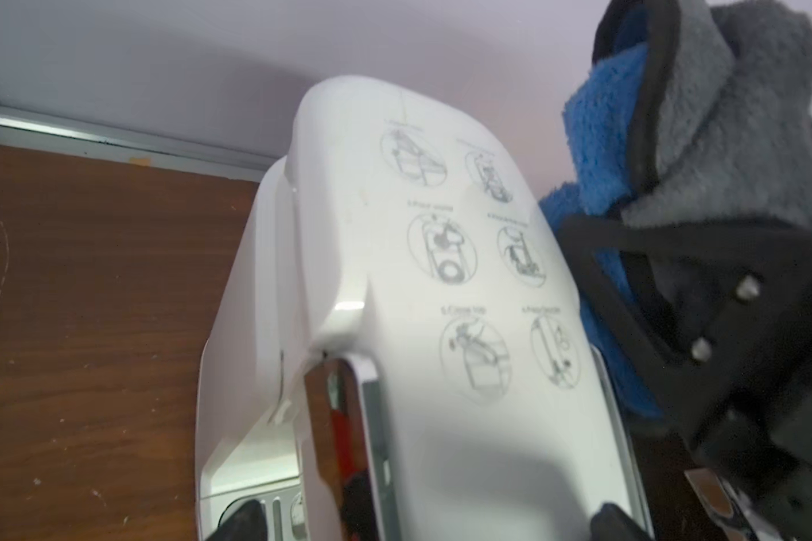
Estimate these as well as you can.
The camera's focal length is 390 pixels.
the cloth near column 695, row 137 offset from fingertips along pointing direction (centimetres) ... 7
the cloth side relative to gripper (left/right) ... right
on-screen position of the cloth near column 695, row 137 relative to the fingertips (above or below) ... above
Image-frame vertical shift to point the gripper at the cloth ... up
